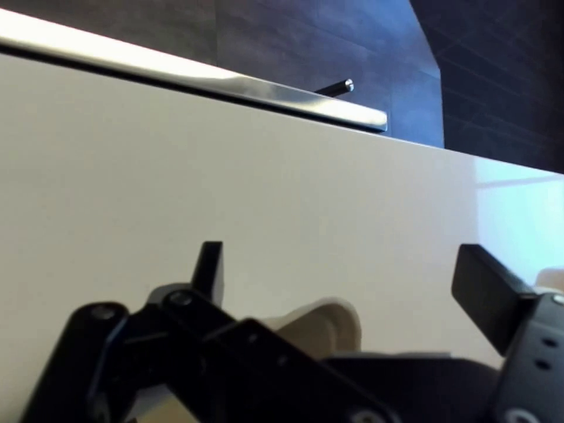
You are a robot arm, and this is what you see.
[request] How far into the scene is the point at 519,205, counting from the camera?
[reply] 501 millimeters
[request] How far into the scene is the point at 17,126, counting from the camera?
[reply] 163 millimeters
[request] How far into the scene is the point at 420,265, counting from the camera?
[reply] 357 millimeters
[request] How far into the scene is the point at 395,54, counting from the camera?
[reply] 1738 millimeters
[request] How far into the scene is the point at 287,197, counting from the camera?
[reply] 260 millimeters
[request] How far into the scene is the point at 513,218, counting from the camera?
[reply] 489 millimeters
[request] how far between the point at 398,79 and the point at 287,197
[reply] 1631 millimeters
